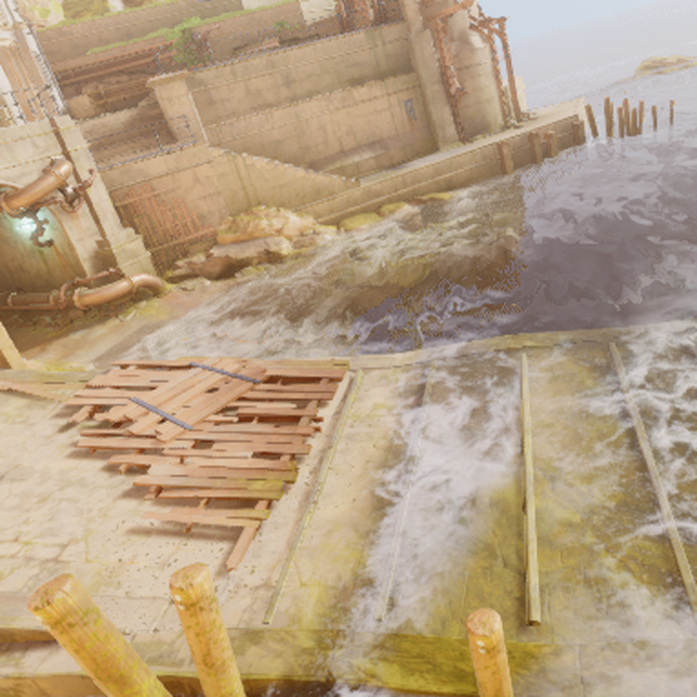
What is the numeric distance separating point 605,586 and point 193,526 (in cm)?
551

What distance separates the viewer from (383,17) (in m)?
25.4

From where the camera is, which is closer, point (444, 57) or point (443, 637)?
point (443, 637)

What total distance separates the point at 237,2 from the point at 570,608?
33.3 metres

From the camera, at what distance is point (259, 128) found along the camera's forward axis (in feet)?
79.1

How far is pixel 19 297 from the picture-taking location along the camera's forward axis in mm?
22141

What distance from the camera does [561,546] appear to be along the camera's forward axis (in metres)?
6.89

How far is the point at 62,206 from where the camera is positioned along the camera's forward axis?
62.1 ft

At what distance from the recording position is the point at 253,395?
1136 centimetres

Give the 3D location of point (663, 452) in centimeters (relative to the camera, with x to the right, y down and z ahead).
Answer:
(435, 140, 780)

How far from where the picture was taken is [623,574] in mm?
6358

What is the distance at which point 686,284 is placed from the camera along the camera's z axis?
13.4 metres

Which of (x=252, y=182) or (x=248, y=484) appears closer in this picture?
(x=248, y=484)

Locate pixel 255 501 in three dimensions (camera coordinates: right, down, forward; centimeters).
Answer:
(-134, 223, 908)

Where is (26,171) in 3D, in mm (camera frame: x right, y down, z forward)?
(-9719, -5475, 18304)

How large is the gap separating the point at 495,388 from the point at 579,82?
211 ft

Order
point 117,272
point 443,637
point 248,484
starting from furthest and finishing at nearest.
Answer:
1. point 117,272
2. point 248,484
3. point 443,637

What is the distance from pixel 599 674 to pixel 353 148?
23654 millimetres

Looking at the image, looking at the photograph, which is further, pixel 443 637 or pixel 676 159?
pixel 676 159

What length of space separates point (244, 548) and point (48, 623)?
2.97 metres

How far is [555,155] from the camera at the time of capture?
1013 inches

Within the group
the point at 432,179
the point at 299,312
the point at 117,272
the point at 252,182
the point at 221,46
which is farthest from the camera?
the point at 221,46

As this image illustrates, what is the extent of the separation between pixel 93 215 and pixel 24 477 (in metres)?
12.1
